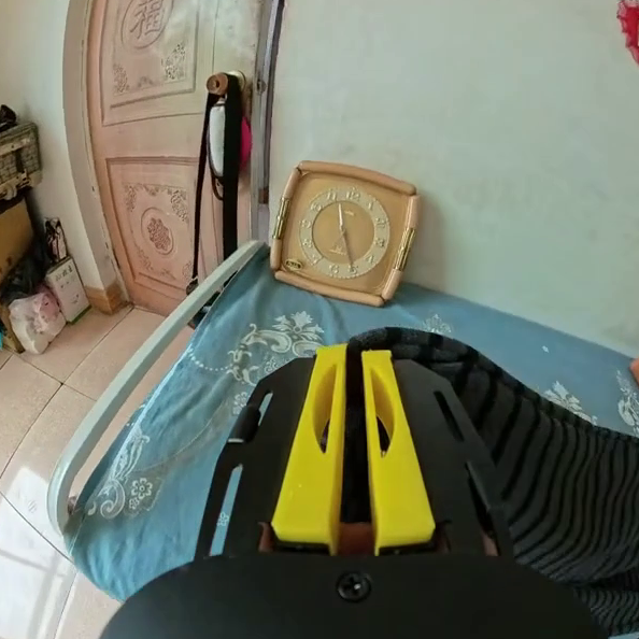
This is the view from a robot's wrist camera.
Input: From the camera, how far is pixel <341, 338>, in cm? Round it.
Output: That's 85 cm.
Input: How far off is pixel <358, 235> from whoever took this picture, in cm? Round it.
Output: Approximately 96 cm.
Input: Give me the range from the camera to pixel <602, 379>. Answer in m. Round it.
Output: Roughly 0.82 m from the viewpoint.
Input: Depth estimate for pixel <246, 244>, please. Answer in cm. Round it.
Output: It's roughly 101 cm from the lens.
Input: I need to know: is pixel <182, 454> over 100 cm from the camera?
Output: No
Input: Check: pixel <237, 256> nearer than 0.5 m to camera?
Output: No
